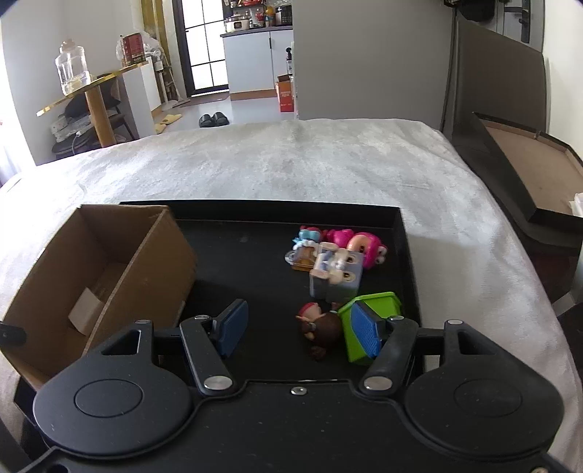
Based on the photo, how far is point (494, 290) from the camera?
241 millimetres

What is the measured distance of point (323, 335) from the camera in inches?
8.52

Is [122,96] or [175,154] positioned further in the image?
[122,96]

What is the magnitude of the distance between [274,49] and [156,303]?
2.643 metres

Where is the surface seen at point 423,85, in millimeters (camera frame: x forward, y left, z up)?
(1277, -723, 900)

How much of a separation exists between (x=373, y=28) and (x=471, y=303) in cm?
147.6

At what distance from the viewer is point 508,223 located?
12.37 inches

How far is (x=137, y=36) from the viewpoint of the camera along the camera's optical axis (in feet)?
2.359

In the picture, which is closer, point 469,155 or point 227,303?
point 227,303

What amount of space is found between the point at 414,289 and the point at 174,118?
2.623 meters

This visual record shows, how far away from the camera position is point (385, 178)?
0.427 meters

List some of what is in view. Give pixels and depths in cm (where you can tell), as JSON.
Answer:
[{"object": "gold-edged side table", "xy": [73, 95]}, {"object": "can", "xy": [133, 49], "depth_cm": 74.5}, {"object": "green toy bin", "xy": [390, 304], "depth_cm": 20.6}, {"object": "clear jar", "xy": [73, 69]}, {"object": "black tray", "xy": [255, 262], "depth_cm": 30.4}, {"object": "brown-haired figurine", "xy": [321, 328], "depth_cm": 21.8}]

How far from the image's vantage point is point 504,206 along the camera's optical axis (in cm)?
39.6

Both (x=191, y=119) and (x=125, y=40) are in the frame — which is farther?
(x=191, y=119)

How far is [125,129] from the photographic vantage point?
143.4 centimetres

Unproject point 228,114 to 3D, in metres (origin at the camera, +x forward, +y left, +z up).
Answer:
(2.143, 0.621, 1.099)

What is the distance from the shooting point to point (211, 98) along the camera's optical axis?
2649 millimetres

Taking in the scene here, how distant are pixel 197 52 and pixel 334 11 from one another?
7.159 feet
